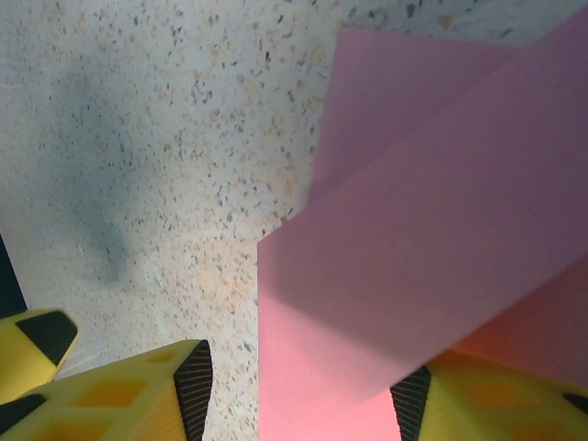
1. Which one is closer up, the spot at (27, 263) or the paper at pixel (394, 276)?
the paper at pixel (394, 276)
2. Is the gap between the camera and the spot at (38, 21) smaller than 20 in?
yes
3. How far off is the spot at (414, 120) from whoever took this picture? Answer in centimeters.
about 8.1 cm
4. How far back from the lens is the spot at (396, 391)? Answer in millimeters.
about 89 mm
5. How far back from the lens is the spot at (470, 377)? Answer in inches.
about 2.7 in
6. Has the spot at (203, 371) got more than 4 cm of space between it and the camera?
yes
